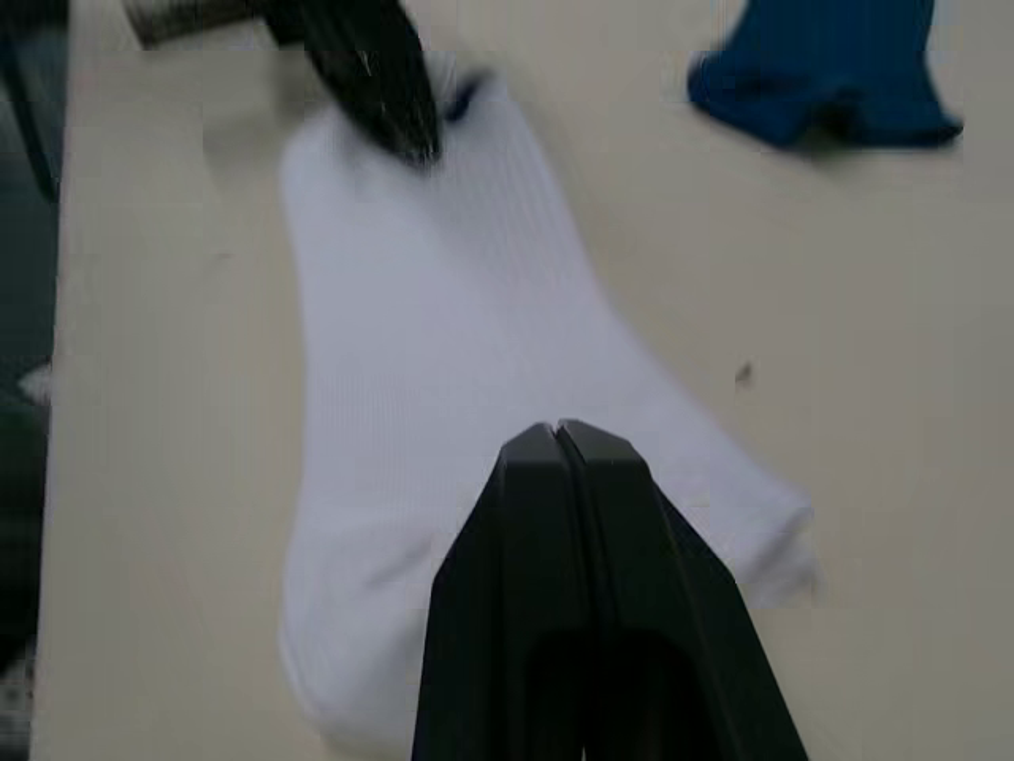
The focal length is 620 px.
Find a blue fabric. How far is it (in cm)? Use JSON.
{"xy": [835, 64], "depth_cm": 22.2}
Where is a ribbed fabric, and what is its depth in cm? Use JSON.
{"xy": [480, 317], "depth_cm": 15.0}
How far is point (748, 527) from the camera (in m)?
0.11
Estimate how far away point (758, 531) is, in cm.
11.2
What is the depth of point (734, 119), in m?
0.21
